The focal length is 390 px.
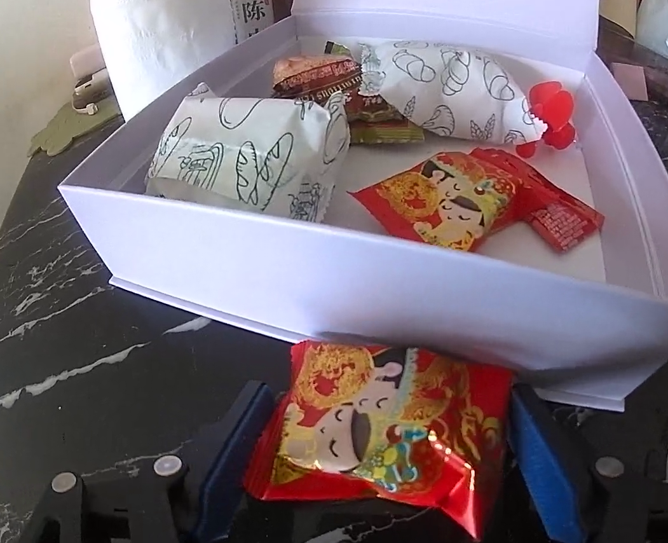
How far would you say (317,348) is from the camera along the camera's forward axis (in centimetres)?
11.6

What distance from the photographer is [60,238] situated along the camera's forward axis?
0.201 metres

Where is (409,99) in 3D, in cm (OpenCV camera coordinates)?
(3.5, -8.5, 17.6)

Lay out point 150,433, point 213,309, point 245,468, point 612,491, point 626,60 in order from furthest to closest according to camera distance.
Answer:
point 626,60 > point 213,309 > point 150,433 > point 245,468 > point 612,491

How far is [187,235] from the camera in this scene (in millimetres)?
115

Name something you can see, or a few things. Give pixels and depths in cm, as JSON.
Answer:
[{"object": "white box", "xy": [402, 306], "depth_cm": 10.1}, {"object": "red snack packet", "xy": [382, 433], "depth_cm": 9.1}, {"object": "tabletop", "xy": [84, 382], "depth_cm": 13.7}, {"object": "matching red packet", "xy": [454, 197], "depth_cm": 15.0}]

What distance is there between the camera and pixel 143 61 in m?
0.189

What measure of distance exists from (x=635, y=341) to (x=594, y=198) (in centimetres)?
12.0

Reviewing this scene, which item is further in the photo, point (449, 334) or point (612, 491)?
point (449, 334)

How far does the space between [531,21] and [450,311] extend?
229 mm

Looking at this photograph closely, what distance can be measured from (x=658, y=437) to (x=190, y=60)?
11.66 inches

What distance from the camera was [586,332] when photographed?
8.2cm

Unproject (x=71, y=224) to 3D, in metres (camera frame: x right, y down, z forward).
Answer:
(-0.170, -0.030, 0.208)

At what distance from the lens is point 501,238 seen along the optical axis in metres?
0.156

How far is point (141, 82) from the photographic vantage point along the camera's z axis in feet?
0.653

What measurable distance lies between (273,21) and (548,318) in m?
0.308

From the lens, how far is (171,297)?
157 millimetres

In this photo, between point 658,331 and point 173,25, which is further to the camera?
point 173,25
